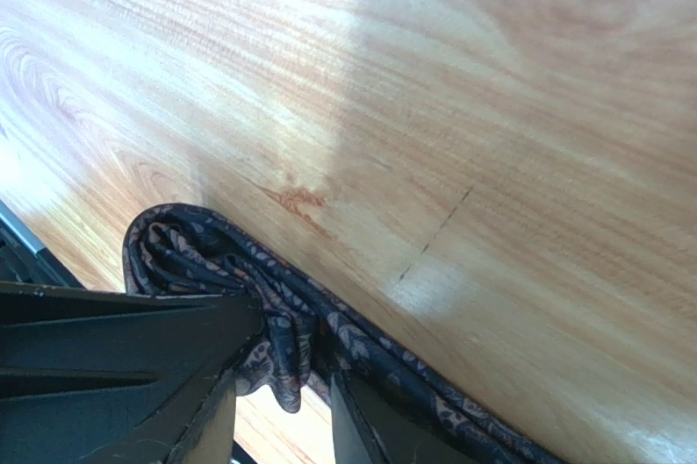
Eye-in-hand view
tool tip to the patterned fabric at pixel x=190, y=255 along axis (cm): 3.5
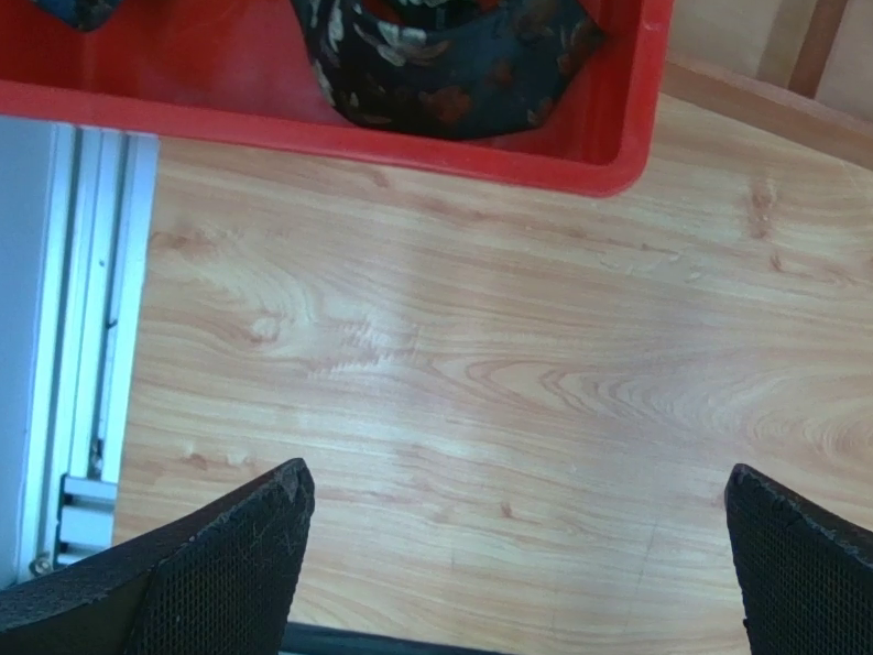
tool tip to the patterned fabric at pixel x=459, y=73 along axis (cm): 23.3
